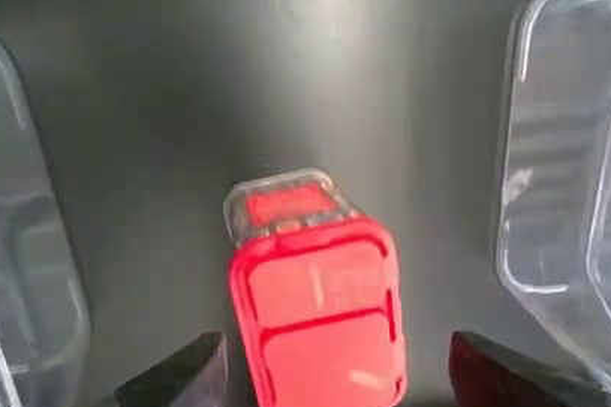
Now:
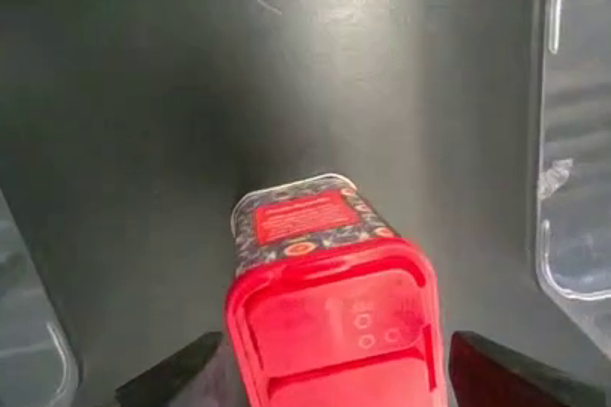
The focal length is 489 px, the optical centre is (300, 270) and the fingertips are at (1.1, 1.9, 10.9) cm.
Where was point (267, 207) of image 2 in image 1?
[258, 194]
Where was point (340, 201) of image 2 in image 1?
[320, 191]
